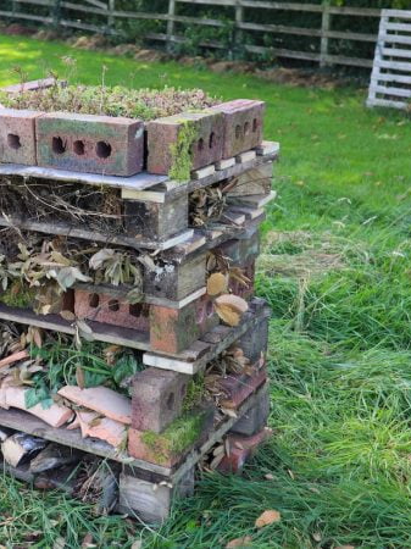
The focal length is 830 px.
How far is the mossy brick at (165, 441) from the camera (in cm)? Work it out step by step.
Endpoints: (127, 453), (213, 428)
Physical size: about 34.5 cm
Size in pixels = sqrt((213 - 127)^2 + (453 - 428)^2) = 90 px
Distance from the camera = focal length * physical size / size in pixels = 830 * 34.5 / 90 = 318.2 cm
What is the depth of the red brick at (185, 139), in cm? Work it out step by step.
Endpoints: (146, 143), (223, 143)
Physical size: about 27.8 cm
Size in pixels = 223 - 146 = 77 px
Distance from the camera = focal length * physical size / size in pixels = 830 * 27.8 / 77 = 299.7 cm
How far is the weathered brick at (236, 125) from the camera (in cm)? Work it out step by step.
Endpoints: (236, 99), (236, 156)
Physical size: about 23.1 cm
Size in pixels = 156 - 99 = 57 px
Distance from the camera = focal length * physical size / size in pixels = 830 * 23.1 / 57 = 336.4 cm
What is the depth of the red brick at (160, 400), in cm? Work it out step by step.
Endpoints: (155, 368), (155, 432)
Physical size: about 24.7 cm
Size in pixels = 432 - 368 = 64 px
Distance from the camera = focal length * physical size / size in pixels = 830 * 24.7 / 64 = 320.3 cm
